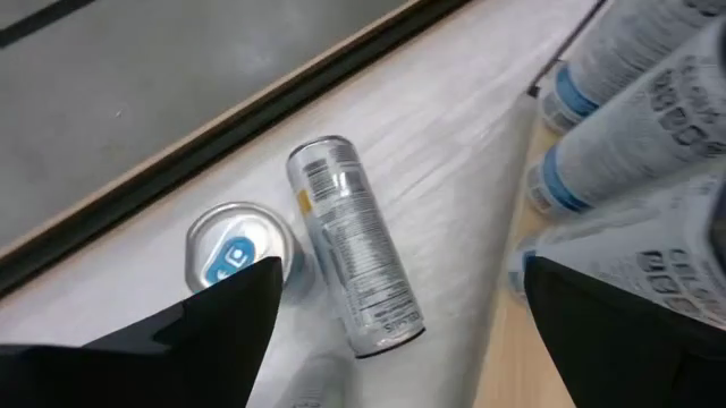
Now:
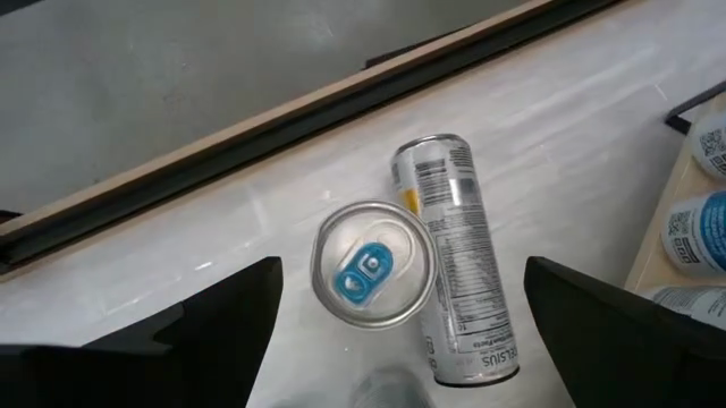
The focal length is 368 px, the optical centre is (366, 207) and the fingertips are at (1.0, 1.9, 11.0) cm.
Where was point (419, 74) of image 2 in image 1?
[306, 86]
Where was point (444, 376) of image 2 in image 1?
[360, 350]
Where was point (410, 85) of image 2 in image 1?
[301, 97]
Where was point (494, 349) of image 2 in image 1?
[393, 316]
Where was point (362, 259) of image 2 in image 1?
[228, 252]
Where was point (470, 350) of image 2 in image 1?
[372, 321]
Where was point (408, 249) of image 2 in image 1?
[268, 237]
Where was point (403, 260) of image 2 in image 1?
[264, 246]
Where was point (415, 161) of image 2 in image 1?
[303, 164]
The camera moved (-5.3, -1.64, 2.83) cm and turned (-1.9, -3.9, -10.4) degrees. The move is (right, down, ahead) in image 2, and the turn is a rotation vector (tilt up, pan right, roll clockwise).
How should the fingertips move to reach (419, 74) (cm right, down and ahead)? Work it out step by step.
In image 1: (306, 86)
Lens distortion: small
Without the rotation = (306, 86) rotated by (1.9, 3.9, 10.4) degrees = (355, 67)
Disparity in x = 355 - 419 = -64 px
Pixels from centre = 355 - 366 = -11 px
Depth = (focal length · move right - pixels from centre · move ahead) / disparity = (368 · (-5.3) - (-11) · 2.83) / (-64) = (-1950.4 - (-31.13)) / (-64) = -1919.27 / (-64) = 30.0 cm
Right of the camera = (x - centre x) · depth / focal length = (419 - 366) · 30.0 / 368 = 4.3 cm
Down from the camera = (y - centre y) · depth / focal length = (74 - 207) · 30.0 / 368 = -10.8 cm
From the fingertips = (right, down, depth) - fingertips = (4.3, -10.8, 30.0) - (1.0, 1.9, 11.0) = (3.3, -12.7, 19.0) cm
Between the fingers? no
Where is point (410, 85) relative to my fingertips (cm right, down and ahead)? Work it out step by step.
In image 1: (301, 97)
Lens distortion: small
Without the rotation = (301, 97) rotated by (1.9, 3.9, 10.4) degrees = (348, 77)
Disparity in x = 348 - 410 = -62 px
Pixels from centre = 348 - 366 = -18 px
Depth = (focal length · move right - pixels from centre · move ahead) / disparity = (368 · (-5.3) - (-18) · 2.83) / (-62) = (-1950.4 - (-50.94)) / (-62) = -1899.46 / (-62) = 30.6 cm
Right of the camera = (x - centre x) · depth / focal length = (410 - 366) · 30.6 / 368 = 3.7 cm
Down from the camera = (y - centre y) · depth / focal length = (85 - 207) · 30.6 / 368 = -10.1 cm
From the fingertips = (right, down, depth) - fingertips = (3.7, -10.1, 30.6) - (1.0, 1.9, 11.0) = (2.7, -12.0, 19.6) cm
Between the fingers? no
